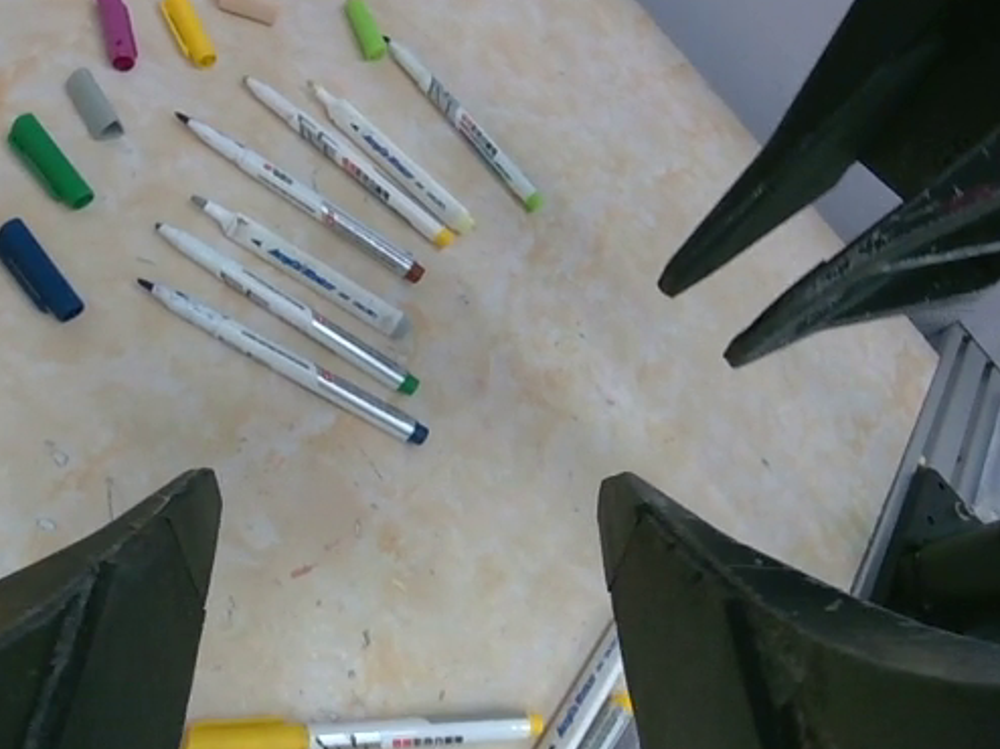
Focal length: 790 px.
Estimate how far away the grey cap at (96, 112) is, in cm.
33.1
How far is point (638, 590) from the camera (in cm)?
12.3
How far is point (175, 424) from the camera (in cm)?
30.1
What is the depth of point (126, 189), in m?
0.335
